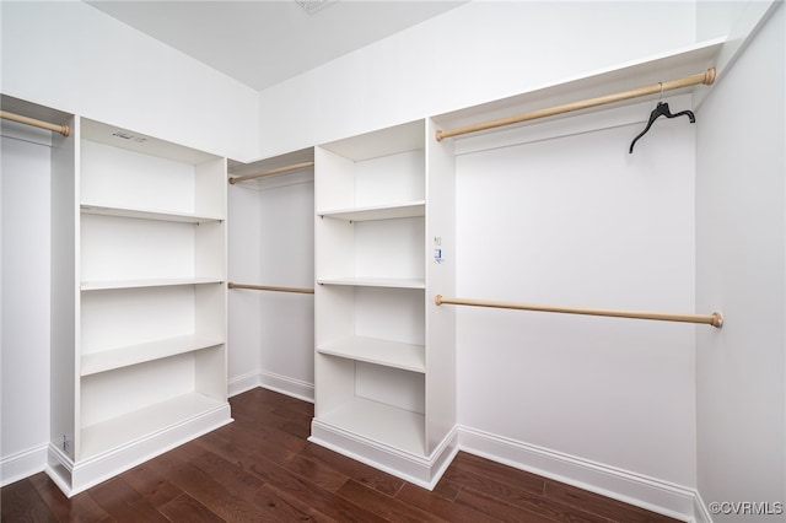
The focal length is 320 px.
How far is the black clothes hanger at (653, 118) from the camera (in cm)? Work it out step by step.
Edge pixels: (628, 150), (695, 117)
Actual size ≈ 31.7 cm
Size in the image = √((695 - 628)² + (150 - 117)²) = 75 px
Depth = focal length · actual size / size in the image = 320 · 31.7 / 75 = 135.3 cm
